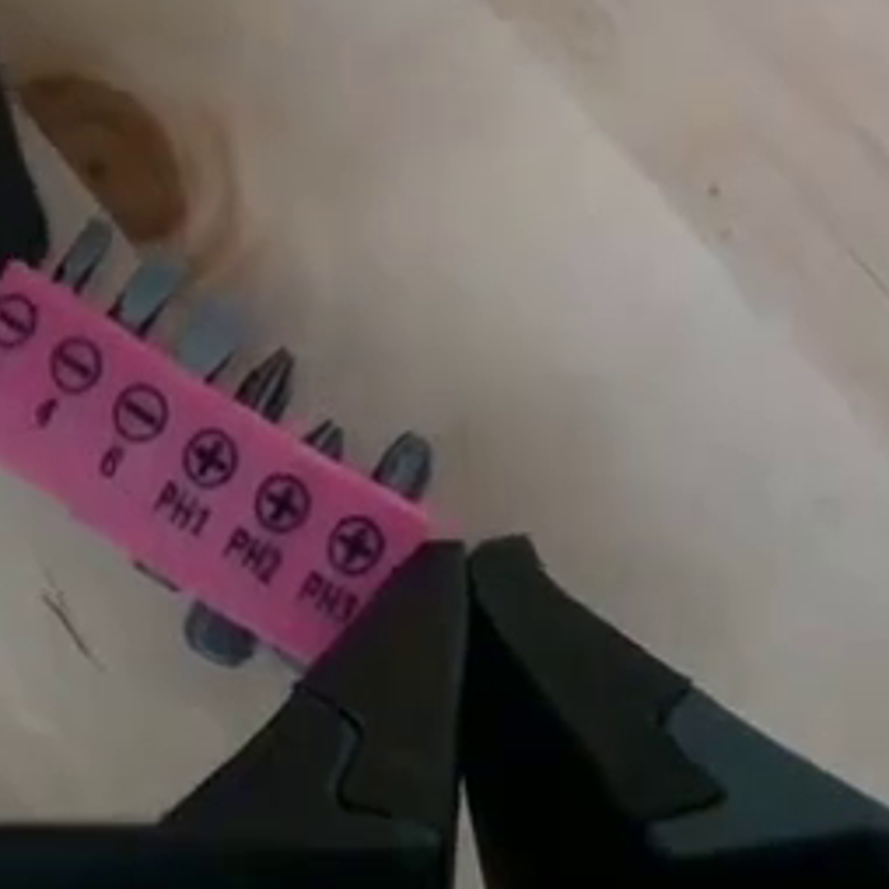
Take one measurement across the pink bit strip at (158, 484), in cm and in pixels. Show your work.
True span ≈ 1.5 cm
Opposite edges: (119, 548), (217, 391)
Span in the image = √((217 − 119)² + (548 − 391)²) = 185 px
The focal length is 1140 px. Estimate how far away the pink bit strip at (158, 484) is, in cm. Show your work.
Depth = focal length × true span / span in the image = 1140 × 1.5 / 185 = 9.2 cm
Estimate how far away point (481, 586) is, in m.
0.093
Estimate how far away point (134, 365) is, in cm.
9.6
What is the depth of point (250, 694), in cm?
10.8
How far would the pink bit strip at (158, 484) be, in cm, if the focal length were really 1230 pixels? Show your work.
Depth = focal length × true span / span in the image = 1230 × 1.5 / 185 = 10.0 cm
